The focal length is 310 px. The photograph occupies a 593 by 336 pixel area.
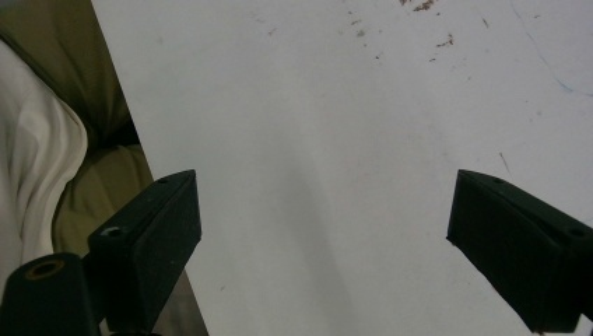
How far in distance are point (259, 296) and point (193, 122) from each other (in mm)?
133

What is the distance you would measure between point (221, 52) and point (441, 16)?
0.560ft

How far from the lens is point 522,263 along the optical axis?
0.070 meters

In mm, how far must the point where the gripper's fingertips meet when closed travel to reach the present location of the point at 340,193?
107

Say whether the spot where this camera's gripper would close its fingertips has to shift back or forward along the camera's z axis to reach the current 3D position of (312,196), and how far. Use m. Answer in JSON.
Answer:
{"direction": "forward", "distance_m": 0.104}

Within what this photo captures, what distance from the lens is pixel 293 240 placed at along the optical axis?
0.213 meters

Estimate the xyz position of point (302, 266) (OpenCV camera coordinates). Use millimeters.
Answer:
(5, 68, 210)

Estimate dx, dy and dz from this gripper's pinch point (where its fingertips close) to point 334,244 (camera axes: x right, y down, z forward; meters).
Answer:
(0.018, 0.047, 0.099)

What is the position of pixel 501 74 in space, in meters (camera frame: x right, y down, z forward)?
(0.153, -0.069, 0.225)

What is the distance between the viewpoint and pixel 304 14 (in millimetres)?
235

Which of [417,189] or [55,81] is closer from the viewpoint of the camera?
[417,189]

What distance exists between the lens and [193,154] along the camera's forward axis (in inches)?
8.76

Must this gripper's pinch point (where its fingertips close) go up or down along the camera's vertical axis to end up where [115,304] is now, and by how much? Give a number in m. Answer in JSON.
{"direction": "down", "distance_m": 0.023}

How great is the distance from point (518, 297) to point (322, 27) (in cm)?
21.5

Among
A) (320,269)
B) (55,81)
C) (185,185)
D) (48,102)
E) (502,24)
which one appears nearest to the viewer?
(185,185)

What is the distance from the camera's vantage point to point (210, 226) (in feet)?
0.707

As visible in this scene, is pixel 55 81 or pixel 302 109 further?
pixel 55 81

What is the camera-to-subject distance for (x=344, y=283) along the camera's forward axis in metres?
0.208

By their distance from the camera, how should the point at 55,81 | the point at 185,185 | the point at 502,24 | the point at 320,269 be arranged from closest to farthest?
the point at 185,185 < the point at 320,269 < the point at 502,24 < the point at 55,81

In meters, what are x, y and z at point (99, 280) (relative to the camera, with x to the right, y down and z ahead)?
(-0.041, 0.024, 0.064)

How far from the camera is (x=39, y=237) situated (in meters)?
0.308

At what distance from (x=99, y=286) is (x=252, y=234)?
152 mm

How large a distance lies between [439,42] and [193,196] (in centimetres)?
22.1

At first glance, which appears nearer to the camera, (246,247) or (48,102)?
(246,247)

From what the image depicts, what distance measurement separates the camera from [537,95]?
22.2cm

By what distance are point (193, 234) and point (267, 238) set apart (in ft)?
0.405

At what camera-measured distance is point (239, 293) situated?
20.9 cm
